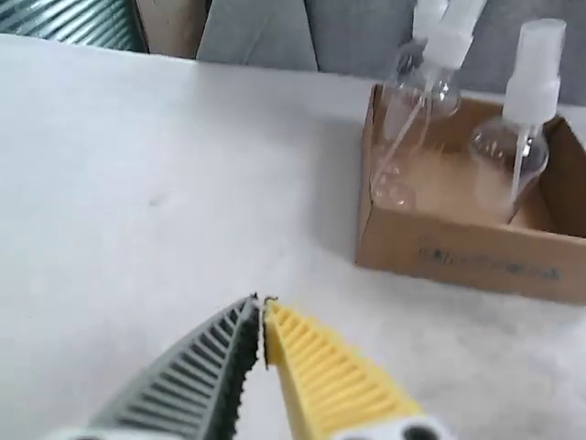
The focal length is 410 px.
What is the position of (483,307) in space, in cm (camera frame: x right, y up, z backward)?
(11.5, -5.3, -25.2)

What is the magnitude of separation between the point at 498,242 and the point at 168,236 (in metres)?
0.202

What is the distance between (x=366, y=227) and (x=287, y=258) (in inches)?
2.21

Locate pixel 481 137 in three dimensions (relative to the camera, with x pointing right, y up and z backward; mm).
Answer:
(98, 43, -216)

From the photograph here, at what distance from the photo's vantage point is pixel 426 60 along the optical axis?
0.776 ft

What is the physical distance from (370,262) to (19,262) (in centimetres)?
21.2

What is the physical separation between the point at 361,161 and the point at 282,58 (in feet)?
0.543

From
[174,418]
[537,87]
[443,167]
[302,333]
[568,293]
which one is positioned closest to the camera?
[174,418]

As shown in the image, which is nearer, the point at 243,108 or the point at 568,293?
the point at 568,293

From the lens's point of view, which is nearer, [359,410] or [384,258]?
[359,410]

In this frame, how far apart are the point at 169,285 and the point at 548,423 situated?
0.212 m

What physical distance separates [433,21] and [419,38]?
12 mm

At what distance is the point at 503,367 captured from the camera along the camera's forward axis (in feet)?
0.735

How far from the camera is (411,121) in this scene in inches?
10.14

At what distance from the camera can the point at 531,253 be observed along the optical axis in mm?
237

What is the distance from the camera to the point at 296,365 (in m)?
0.099

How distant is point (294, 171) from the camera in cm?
33.2

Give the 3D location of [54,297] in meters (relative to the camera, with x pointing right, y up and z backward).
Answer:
(-0.134, -0.043, -0.232)

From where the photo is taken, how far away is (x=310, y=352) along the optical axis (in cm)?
10.3

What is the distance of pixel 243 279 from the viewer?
252 mm

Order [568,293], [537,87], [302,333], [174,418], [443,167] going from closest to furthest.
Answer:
1. [174,418]
2. [302,333]
3. [537,87]
4. [568,293]
5. [443,167]

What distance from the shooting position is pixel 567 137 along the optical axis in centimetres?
31.5
